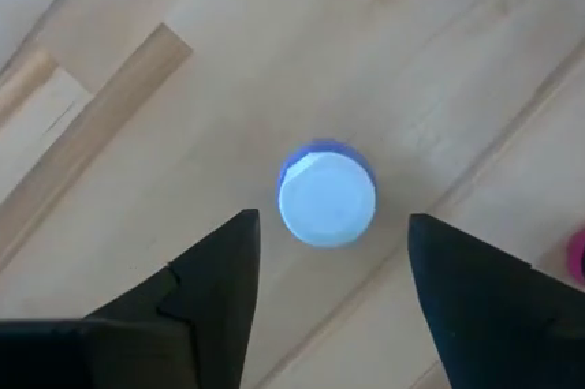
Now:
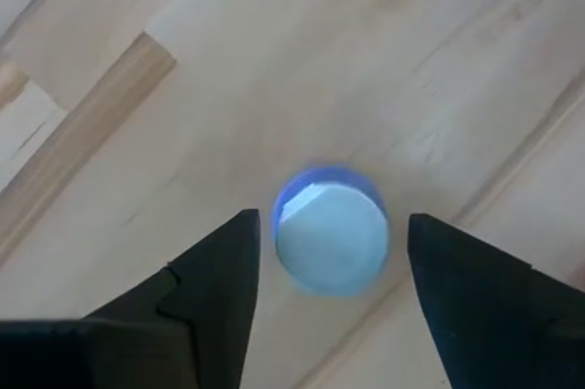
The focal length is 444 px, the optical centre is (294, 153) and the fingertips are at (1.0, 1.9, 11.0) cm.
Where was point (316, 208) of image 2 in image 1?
[314, 172]
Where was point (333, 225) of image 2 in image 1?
[328, 188]
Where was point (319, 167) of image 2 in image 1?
[316, 143]
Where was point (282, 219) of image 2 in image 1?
[285, 183]
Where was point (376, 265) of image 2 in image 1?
[368, 222]
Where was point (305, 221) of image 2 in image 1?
[305, 185]
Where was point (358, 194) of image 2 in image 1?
[351, 162]
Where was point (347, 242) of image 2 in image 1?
[340, 202]
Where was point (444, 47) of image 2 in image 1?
[436, 40]
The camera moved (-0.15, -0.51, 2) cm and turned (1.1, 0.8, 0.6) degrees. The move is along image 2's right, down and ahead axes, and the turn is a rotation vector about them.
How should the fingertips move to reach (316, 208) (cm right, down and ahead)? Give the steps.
Match in image 1: (314, 172)
Lens distortion: small
Corrected for the turn = (314, 172) rotated by (-1.1, -0.8, -0.6) degrees = (308, 180)
Parallax in y = 180 - 208 = -28 px
Pixels from centre = 180 - 153 = 27 px
Depth = (focal length * move down - pixels from centre * move ahead) / parallax = (444 * (-0.51) - 27 * 2) / (-28) = (-226.44 - 54) / (-28) = -280.44 / (-28) = 10.0 cm
Right of the camera = (x - centre x) * depth / focal length = (316 - 294) * 10.0 / 444 = 0.5 cm
Down from the camera = (y - centre y) * depth / focal length = (208 - 153) * 10.0 / 444 = 1.2 cm
From the fingertips = (right, down, depth) - fingertips = (0.5, 1.2, 10.0) - (1.0, 1.9, 11.0) = (-0.5, -0.7, -1.0) cm
Between the fingers? yes
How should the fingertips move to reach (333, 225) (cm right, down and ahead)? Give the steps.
Match in image 1: (328, 188)
Lens distortion: small
Corrected for the turn = (328, 188) rotated by (-1.1, -0.8, -0.6) degrees = (322, 196)
Parallax in y = 196 - 225 = -29 px
Pixels from centre = 196 - 153 = 43 px
Depth = (focal length * move down - pixels from centre * move ahead) / parallax = (444 * (-0.51) - 43 * 2) / (-29) = (-226.44 - 86) / (-29) = -312.44 / (-29) = 10.8 cm
Right of the camera = (x - centre x) * depth / focal length = (333 - 294) * 10.8 / 444 = 0.9 cm
Down from the camera = (y - centre y) * depth / focal length = (225 - 153) * 10.8 / 444 = 1.8 cm
From the fingertips = (right, down, depth) - fingertips = (0.9, 1.8, 10.8) - (1.0, 1.9, 11.0) = (-0.1, -0.1, -0.2) cm
Between the fingers? yes
